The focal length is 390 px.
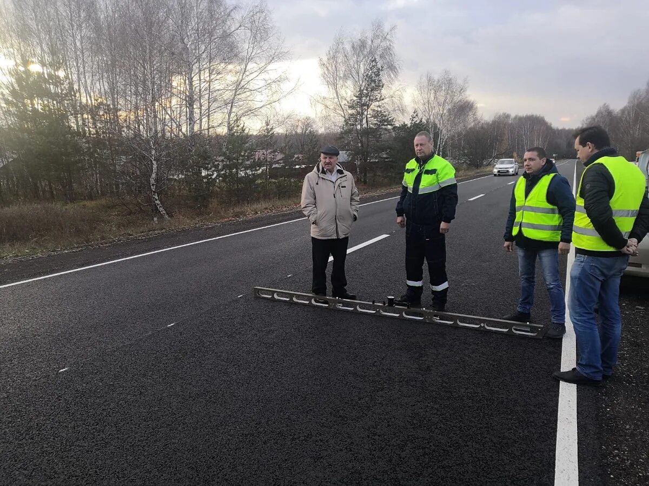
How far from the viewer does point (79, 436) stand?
106 inches

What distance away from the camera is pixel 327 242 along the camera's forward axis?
17.7 feet

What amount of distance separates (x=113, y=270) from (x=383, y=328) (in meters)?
5.14

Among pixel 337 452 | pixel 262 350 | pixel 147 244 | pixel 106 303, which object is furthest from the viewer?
pixel 147 244

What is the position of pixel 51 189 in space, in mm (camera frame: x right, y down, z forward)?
(-14299, -2814, 20516)

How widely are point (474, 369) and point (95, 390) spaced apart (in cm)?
326

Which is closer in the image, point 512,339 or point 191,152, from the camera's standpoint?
point 512,339

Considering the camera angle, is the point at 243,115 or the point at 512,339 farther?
the point at 243,115

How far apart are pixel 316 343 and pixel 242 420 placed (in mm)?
1367

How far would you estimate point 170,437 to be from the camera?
2.68 metres

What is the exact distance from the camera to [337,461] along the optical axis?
245cm

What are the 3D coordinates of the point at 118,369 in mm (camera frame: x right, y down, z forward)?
(-1892, 1163, 3598)

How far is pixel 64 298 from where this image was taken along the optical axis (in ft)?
18.1

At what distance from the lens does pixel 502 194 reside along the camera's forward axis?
1930 cm

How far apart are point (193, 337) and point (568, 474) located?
137 inches

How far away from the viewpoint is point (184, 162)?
16.3 metres

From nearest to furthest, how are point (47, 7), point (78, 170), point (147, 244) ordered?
point (147, 244), point (78, 170), point (47, 7)

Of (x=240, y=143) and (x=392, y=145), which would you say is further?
(x=392, y=145)

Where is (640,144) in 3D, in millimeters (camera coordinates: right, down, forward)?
(39992, -12487, 49625)

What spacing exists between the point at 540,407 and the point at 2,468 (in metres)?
3.65

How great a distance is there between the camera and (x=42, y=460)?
2480 mm

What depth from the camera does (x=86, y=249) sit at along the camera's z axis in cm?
911

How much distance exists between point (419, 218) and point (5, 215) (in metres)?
12.6
